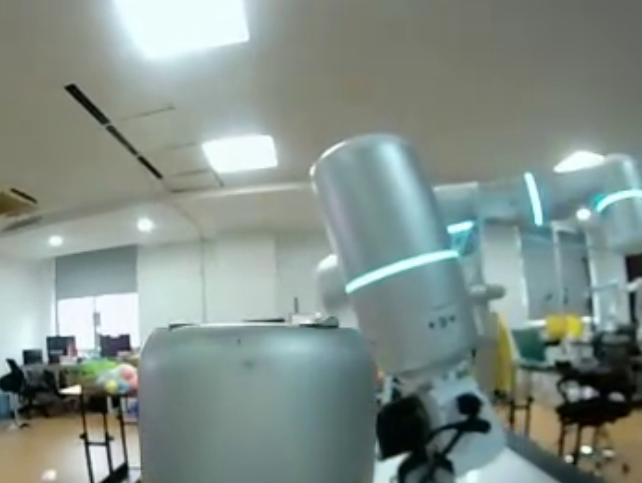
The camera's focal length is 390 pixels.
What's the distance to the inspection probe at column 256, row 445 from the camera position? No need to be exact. 6 centimeters.
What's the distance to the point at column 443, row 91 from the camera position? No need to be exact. 270 centimeters.
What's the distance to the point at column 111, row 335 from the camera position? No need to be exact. 463 centimeters.
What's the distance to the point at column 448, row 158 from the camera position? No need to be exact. 382 centimeters.
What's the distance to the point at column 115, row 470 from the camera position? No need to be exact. 204 centimeters.
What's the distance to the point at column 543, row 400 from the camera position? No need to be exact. 317 centimeters.
